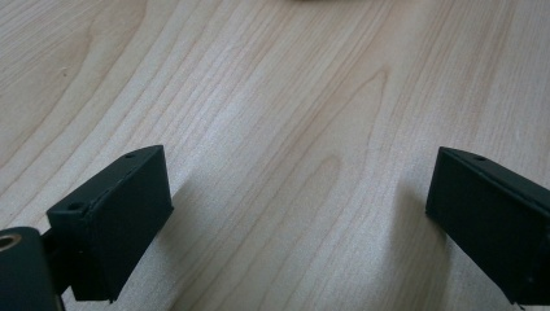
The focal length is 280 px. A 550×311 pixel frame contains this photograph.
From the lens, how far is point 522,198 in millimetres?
61

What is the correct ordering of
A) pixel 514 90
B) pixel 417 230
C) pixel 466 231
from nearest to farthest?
pixel 466 231, pixel 417 230, pixel 514 90

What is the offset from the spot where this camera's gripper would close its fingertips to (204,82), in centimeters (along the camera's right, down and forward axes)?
(-4.1, -3.8, 0.9)

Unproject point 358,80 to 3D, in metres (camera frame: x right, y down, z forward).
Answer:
(0.037, -0.032, 0.121)

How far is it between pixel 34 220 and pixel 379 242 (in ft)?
0.390

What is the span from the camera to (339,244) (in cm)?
9.4

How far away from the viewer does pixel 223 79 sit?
12.2 centimetres

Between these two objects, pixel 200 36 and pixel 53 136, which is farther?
pixel 200 36

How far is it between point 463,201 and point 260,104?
78 mm

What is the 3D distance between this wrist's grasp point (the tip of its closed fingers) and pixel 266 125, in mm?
23

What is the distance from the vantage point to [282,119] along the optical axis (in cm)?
11.3

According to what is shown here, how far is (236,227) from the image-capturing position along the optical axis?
0.096 metres

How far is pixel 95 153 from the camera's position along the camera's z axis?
108mm

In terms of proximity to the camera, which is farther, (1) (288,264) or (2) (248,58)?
(2) (248,58)

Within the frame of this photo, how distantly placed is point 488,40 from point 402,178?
8.7 centimetres

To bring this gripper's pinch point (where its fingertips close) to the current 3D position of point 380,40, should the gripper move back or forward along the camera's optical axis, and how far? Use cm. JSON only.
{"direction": "forward", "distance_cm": 1.8}

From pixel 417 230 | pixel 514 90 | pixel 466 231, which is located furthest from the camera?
pixel 514 90

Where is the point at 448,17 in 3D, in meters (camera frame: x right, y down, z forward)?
(0.086, -0.068, 0.137)

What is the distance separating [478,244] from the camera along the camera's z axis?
0.234ft

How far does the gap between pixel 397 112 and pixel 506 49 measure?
0.066 meters

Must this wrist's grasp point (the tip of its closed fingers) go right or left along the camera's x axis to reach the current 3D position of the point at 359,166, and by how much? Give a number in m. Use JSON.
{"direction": "right", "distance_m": 0.022}

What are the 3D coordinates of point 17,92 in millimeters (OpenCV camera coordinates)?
(-109, -27, 119)

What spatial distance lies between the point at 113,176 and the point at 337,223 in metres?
0.070

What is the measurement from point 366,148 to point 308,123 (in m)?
0.025

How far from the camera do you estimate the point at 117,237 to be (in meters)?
0.064

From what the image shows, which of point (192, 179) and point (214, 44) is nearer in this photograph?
point (192, 179)

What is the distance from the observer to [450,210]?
0.262 feet
